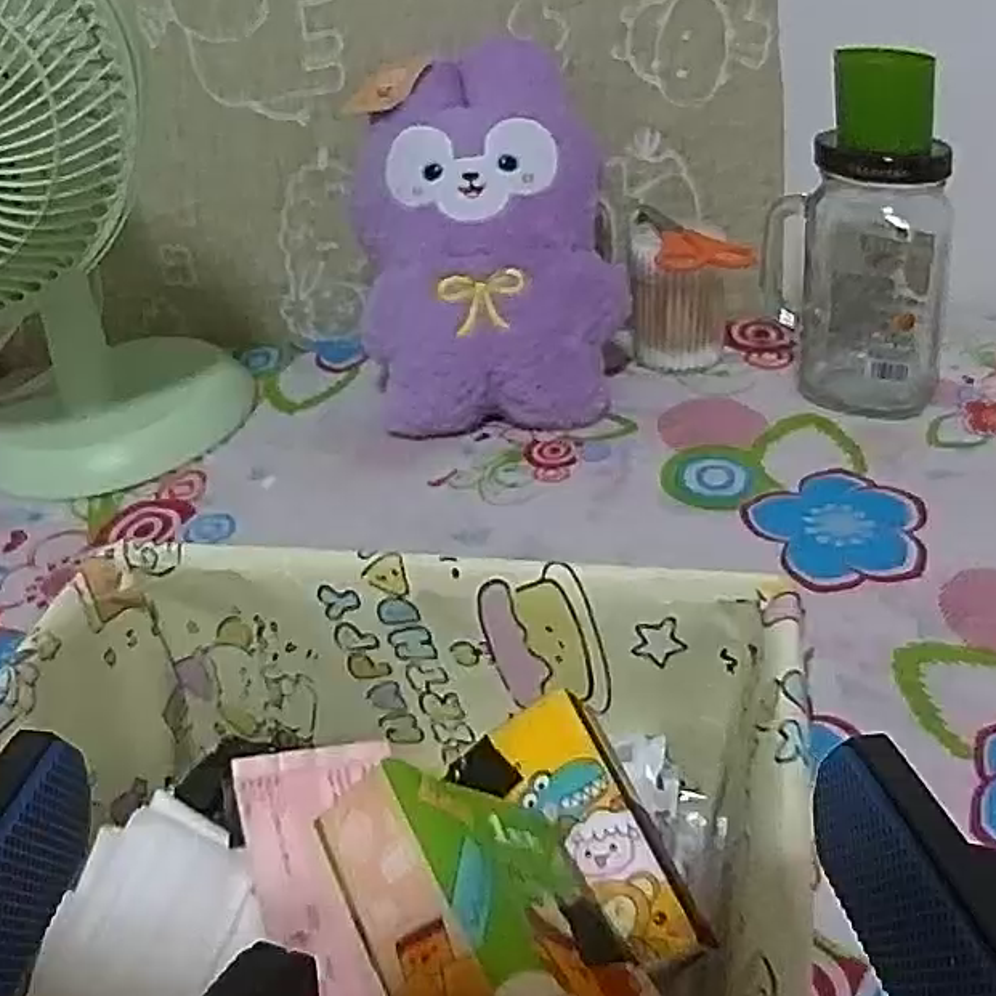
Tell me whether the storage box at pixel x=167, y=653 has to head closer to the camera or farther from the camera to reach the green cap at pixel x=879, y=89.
farther
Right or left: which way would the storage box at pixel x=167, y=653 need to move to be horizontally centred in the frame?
right
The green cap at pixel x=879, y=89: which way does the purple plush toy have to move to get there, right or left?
right
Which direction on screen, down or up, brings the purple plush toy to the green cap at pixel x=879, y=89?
up
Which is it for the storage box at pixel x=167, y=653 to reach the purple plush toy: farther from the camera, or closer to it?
farther
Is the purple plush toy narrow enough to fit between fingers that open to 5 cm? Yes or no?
No
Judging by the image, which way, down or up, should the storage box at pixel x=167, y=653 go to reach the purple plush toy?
up
